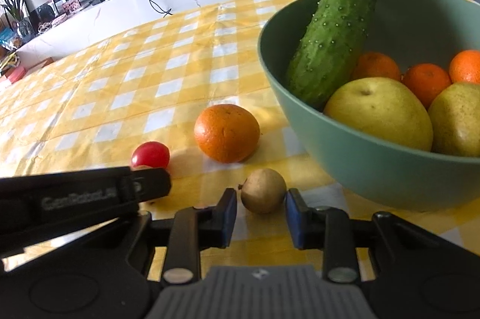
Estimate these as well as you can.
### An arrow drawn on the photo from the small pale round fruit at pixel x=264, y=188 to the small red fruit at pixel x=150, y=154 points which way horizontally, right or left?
left

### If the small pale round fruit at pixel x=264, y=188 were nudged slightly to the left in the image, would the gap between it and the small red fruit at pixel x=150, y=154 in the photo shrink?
yes

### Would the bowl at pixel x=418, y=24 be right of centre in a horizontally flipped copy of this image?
no

